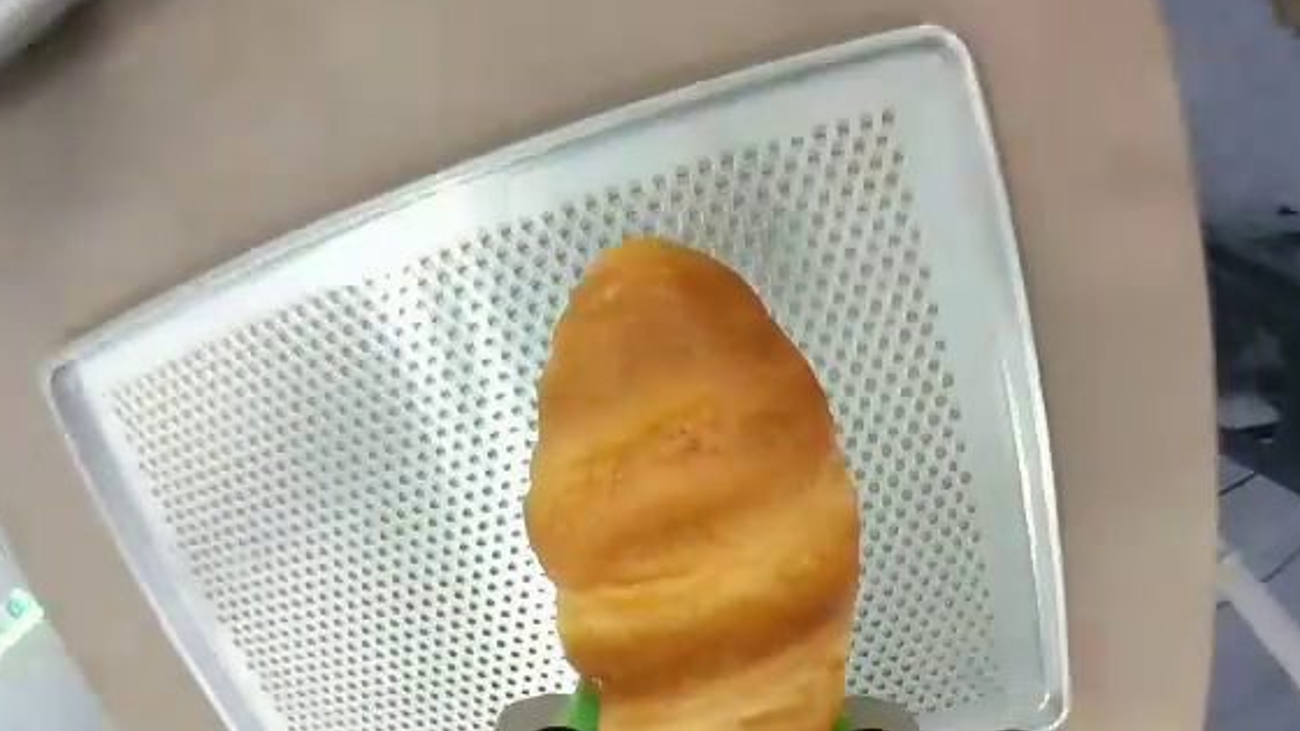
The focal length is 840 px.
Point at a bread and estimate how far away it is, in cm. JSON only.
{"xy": [692, 500], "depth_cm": 10.0}
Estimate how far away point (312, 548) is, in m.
0.339
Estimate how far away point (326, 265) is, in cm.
29.4
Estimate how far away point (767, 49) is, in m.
0.266
